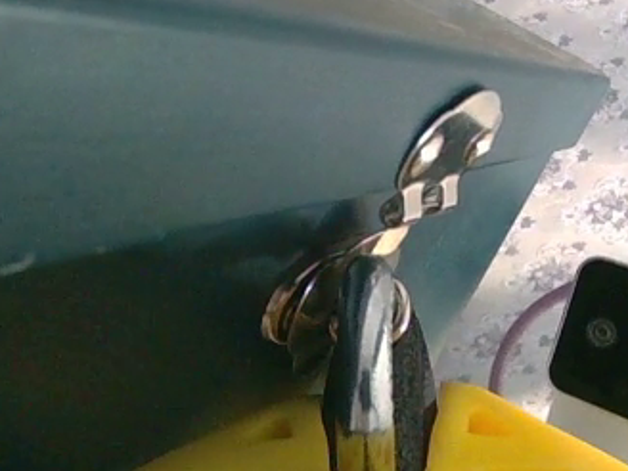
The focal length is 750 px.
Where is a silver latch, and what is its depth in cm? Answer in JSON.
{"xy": [297, 320], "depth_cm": 8.4}
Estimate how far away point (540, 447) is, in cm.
7.5
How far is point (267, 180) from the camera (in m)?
0.063
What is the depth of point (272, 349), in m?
0.085
